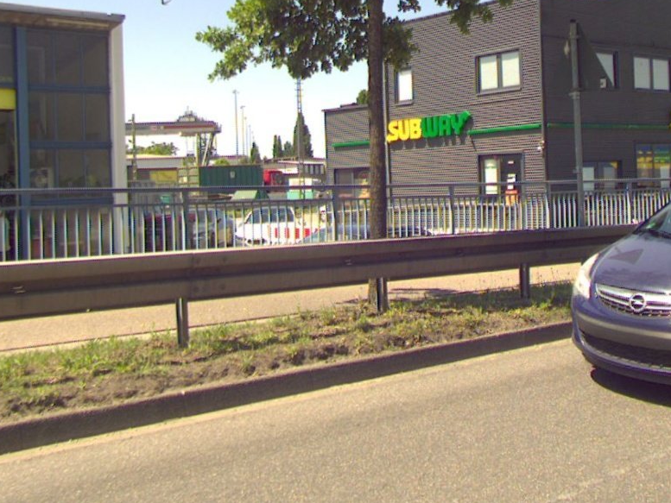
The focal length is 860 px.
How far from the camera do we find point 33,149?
2021 cm

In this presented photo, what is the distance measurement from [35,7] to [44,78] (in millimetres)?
1851

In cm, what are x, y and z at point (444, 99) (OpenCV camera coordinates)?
(364, -489, 2847)

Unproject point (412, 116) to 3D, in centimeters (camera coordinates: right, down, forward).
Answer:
(267, -455, 2964)

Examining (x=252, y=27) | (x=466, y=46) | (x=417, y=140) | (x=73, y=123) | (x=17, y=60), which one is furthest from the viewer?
(x=417, y=140)

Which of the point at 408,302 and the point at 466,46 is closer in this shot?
the point at 408,302

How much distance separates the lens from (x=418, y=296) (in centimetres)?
901

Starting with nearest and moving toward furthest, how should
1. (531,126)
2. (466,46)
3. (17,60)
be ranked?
(17,60)
(531,126)
(466,46)

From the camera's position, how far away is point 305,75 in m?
8.42

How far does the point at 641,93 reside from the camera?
28.2m

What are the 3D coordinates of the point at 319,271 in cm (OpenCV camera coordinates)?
(-13, 14, 662)

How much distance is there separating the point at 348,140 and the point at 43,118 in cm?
1186

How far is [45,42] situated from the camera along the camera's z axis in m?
20.2

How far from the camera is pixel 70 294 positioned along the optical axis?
534cm

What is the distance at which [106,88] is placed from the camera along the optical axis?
21251 millimetres

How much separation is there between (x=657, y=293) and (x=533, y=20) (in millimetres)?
21221

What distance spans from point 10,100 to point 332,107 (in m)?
15.1

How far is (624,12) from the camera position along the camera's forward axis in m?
27.7

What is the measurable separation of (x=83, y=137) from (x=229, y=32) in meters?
13.2

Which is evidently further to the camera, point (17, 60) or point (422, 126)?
point (422, 126)

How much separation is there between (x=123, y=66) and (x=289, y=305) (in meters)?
14.3

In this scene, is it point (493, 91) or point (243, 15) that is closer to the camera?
point (243, 15)

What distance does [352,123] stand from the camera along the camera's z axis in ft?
106
